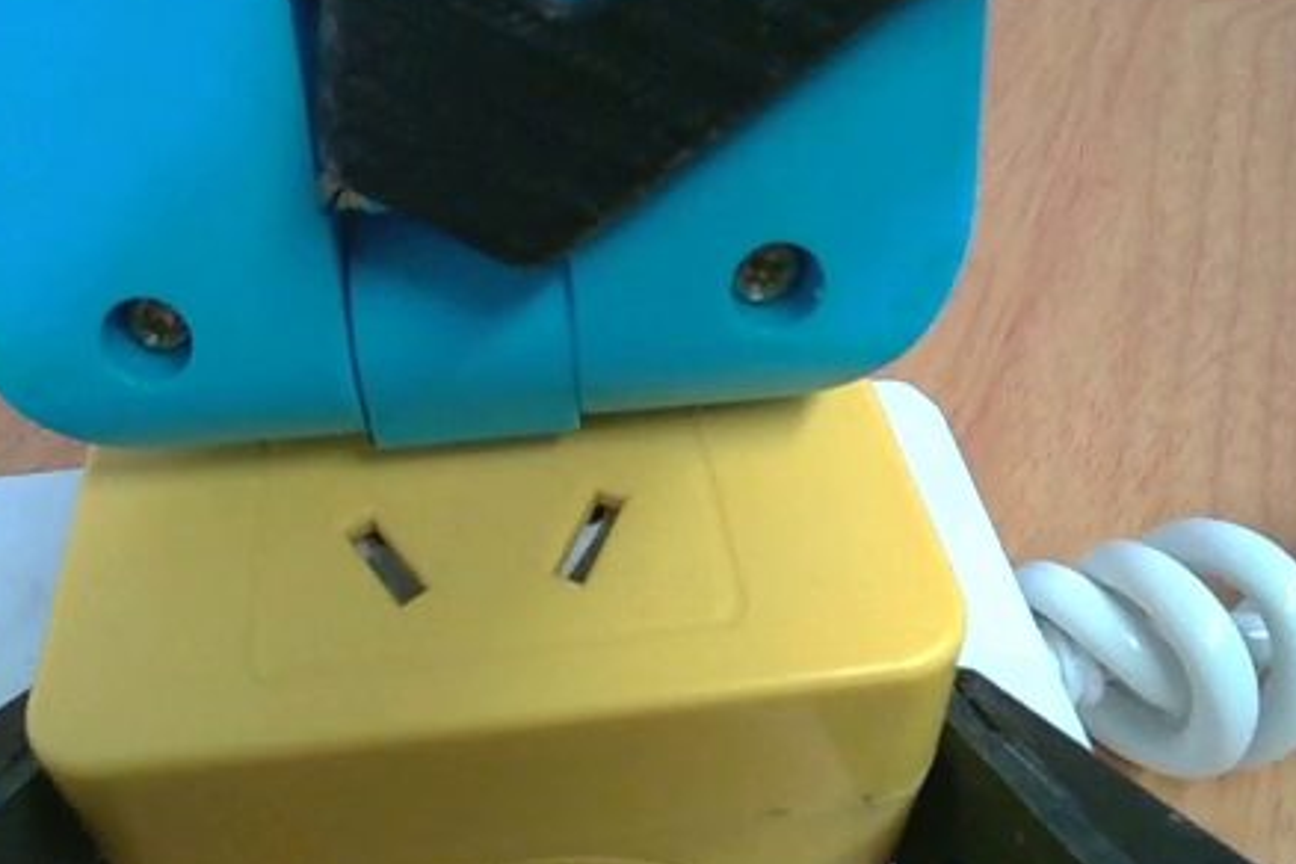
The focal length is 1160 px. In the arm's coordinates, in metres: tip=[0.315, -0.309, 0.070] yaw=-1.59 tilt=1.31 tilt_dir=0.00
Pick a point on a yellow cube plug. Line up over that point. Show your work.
Yellow cube plug: pixel (498, 741)
Where the gripper would land: (524, 735)
Offset right in the picture ~ 0.001 m
Offset up in the picture ~ -0.015 m
Picture right, in the arm's axes = (cos(yaw), sin(yaw)) = (cos(-1.59), sin(-1.59)) = (-0.019, -1.000)
Picture up, in the arm's axes = (-sin(yaw), cos(yaw)) = (1.000, -0.019)
Move = offset right * picture right + offset up * picture up = 0.001 * (-0.019, -1.000) + (-0.015) * (1.000, -0.019) = (-0.015, -0.001) m
New position = tip + move = (0.315, -0.309) + (-0.015, -0.001) = (0.300, -0.310) m
Distance to move = sqrt((-0.015)**2 + (-0.001)**2) = 0.015 m
Lined up before the move (within 0.02 m)? 0.015 < 0.02, so yes
